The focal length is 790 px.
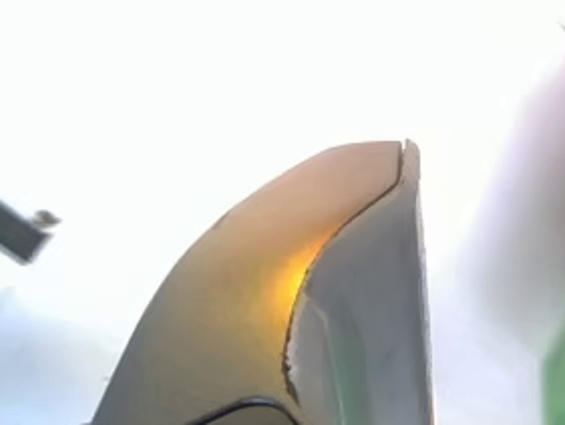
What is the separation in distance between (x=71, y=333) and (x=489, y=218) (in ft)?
0.563

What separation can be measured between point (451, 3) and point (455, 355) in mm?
128

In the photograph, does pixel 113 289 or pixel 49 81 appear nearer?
pixel 49 81

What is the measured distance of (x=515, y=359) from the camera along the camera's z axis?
0.277m

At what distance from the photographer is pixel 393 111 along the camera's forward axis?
9.59 inches

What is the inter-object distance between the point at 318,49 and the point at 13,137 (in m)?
0.113

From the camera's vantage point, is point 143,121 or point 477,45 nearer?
point 477,45

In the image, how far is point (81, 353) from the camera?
32.8 cm

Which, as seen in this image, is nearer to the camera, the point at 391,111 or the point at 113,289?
the point at 391,111

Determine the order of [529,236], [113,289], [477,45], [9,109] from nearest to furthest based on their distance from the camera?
1. [477,45]
2. [529,236]
3. [9,109]
4. [113,289]

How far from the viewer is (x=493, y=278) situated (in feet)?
0.863

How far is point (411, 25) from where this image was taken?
0.229 metres

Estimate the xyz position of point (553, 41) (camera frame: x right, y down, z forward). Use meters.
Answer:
(0.079, -0.050, 0.220)

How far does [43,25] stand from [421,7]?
0.119 meters

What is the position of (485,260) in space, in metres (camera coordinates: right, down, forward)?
(0.069, 0.016, 0.260)

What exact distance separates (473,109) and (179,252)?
118mm

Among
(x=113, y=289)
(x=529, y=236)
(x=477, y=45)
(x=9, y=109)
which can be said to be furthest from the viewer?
(x=113, y=289)

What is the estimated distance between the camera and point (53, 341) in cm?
32.8

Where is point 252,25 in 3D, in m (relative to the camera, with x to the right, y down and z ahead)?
(-0.008, -0.056, 0.242)

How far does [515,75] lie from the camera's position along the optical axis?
8.97 inches

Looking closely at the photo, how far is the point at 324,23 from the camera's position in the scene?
0.774 feet

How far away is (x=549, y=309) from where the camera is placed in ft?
0.861

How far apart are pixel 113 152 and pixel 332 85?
0.081 m
